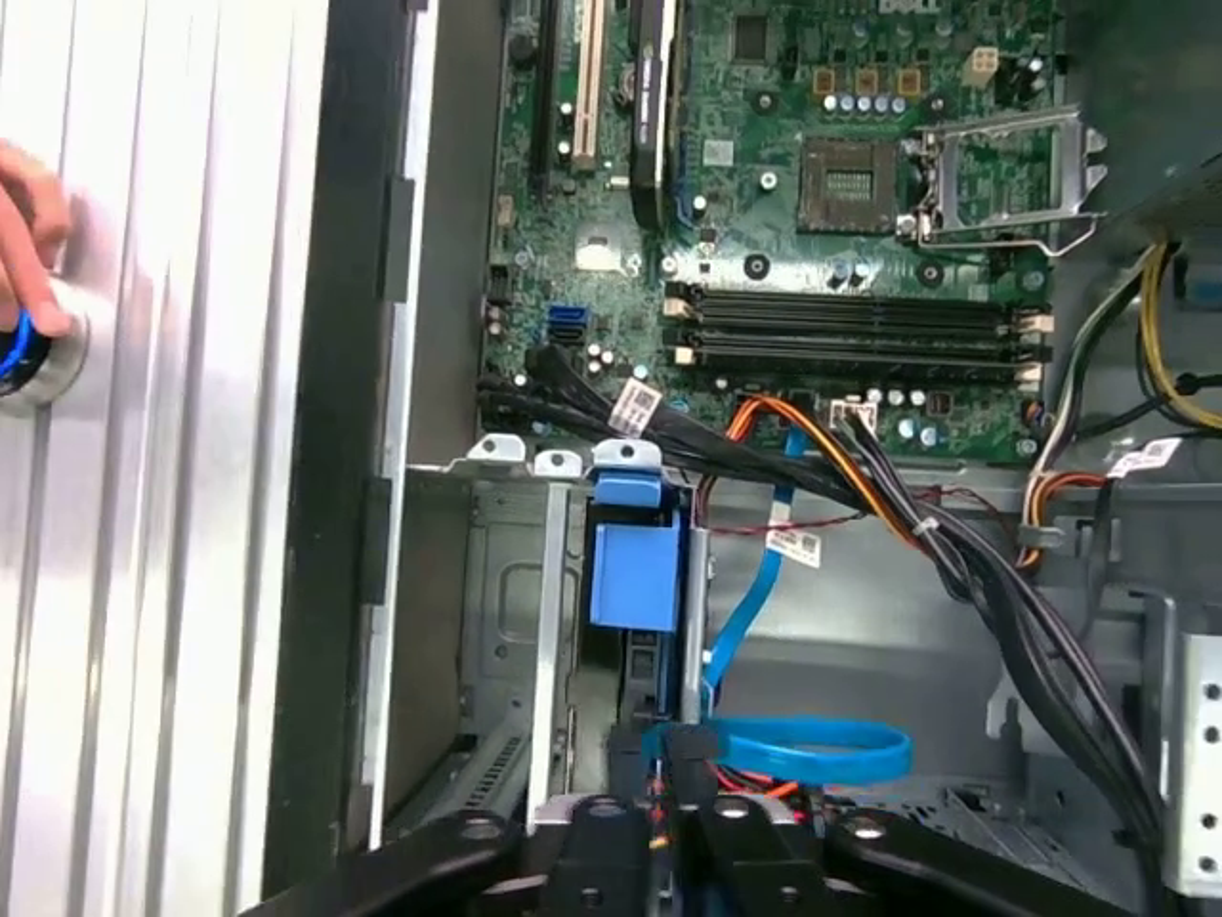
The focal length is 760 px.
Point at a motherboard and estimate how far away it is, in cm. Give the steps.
Pixel: (718, 228)
Endpoints: (495, 202), (1038, 233)
Span in the image = √((1038 - 495)² + (233 - 202)²) = 544 px
Real span ≈ 23.4 cm
Distance = focal length · real span / span in the image = 760 · 23.4 / 544 = 32.7 cm
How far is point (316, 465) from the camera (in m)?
0.18
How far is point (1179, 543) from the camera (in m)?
0.23
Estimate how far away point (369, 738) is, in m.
0.19
